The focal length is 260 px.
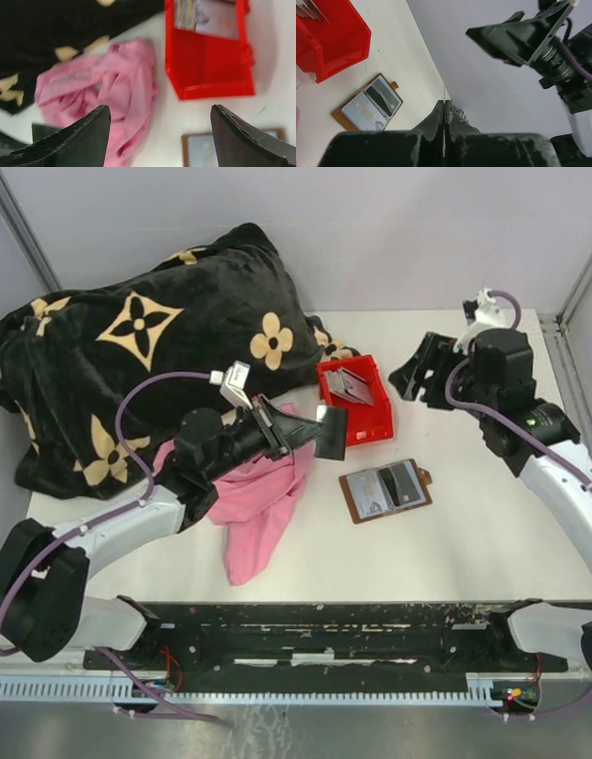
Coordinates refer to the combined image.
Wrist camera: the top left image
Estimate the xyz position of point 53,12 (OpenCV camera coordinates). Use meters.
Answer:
(-0.159, -0.121, 0.441)

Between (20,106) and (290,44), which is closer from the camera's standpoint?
(290,44)

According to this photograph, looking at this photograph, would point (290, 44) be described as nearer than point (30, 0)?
Yes

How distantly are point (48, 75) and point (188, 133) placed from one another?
334mm

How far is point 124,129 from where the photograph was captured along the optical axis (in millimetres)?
435

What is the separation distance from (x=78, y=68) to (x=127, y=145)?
8.52 inches

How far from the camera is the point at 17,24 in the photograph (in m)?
0.46

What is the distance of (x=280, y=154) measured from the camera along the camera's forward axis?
0.07 metres

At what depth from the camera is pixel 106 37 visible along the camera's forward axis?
52.9cm

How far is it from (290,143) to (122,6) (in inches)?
13.14

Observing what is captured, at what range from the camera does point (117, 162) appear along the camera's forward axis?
1.459 ft

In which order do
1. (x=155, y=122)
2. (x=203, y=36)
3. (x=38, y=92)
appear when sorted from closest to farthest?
(x=203, y=36) → (x=155, y=122) → (x=38, y=92)

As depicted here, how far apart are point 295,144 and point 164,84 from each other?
0.751 ft

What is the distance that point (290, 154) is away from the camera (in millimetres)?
74

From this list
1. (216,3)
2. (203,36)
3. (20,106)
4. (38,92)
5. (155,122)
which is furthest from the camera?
(20,106)

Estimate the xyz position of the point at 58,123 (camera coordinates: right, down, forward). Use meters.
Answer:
(-0.182, 0.081, 0.532)

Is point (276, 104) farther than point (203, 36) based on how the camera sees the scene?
No

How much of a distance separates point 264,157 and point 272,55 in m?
0.35

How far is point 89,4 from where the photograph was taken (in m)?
0.43

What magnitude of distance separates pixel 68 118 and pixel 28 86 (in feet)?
0.58

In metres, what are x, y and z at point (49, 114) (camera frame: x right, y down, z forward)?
(-0.205, 0.066, 0.548)

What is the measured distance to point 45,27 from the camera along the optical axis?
1.523 ft

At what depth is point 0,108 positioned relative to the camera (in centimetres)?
63.8
